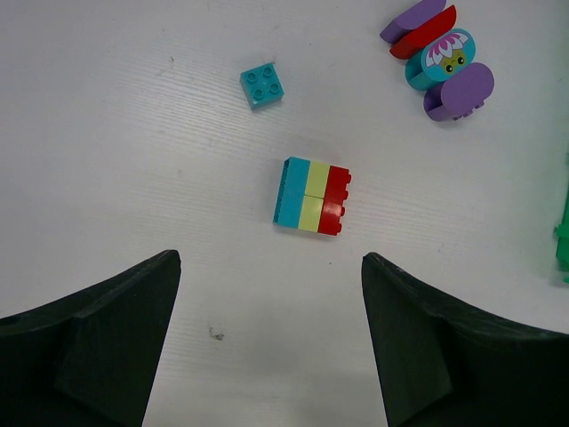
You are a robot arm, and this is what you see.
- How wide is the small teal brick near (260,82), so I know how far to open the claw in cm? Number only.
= 3.4
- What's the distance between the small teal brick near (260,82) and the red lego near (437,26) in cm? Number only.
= 18.1
